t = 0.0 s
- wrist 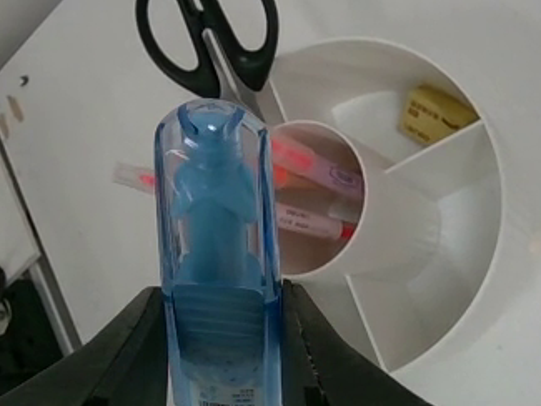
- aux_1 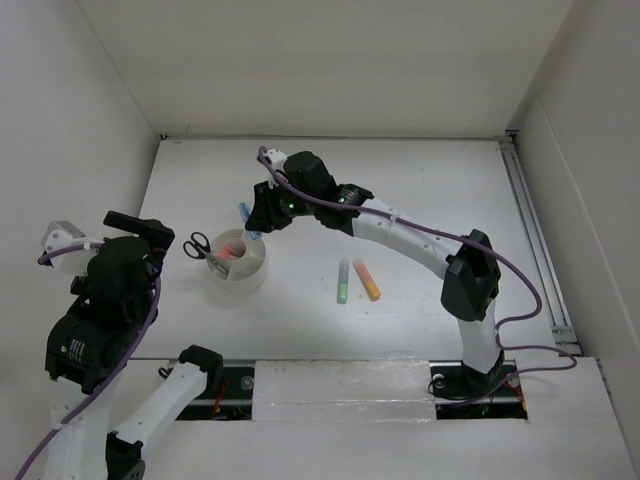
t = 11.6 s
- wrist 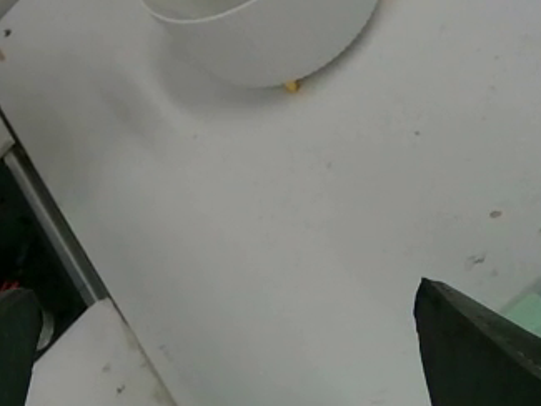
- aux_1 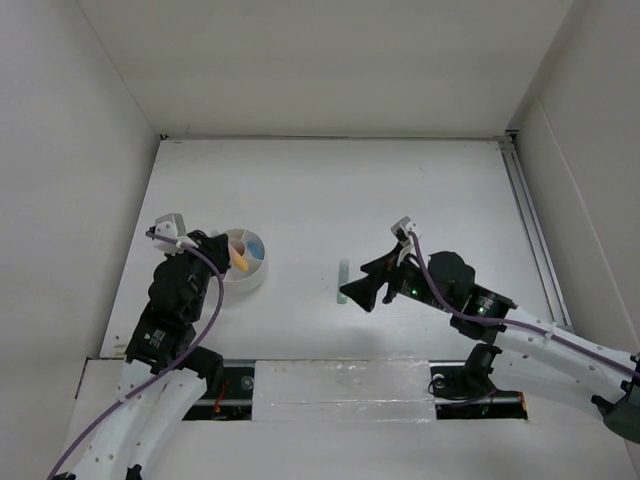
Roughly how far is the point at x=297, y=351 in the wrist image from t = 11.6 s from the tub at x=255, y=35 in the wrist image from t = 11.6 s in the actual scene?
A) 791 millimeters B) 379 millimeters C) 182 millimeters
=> C
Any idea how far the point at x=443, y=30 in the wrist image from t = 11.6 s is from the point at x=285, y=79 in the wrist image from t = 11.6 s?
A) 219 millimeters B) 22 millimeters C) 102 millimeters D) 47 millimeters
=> C
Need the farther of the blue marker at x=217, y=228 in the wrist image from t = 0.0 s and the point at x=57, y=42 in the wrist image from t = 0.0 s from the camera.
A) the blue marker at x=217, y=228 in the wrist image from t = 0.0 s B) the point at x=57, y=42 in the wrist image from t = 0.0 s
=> B
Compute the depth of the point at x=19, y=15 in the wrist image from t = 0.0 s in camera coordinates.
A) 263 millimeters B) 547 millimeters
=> B
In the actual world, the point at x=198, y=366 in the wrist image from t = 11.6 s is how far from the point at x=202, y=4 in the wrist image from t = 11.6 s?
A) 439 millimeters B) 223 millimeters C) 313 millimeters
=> B
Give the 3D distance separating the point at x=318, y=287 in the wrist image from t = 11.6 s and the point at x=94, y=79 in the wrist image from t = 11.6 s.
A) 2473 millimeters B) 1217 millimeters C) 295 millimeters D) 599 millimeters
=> C
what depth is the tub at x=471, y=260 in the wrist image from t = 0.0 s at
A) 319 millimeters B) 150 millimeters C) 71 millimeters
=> A
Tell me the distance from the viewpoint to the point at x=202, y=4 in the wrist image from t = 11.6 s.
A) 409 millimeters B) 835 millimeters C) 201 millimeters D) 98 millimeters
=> A
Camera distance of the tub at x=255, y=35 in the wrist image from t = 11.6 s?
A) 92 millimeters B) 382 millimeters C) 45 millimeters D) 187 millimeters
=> B
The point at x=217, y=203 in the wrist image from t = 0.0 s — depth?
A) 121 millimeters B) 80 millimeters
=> A
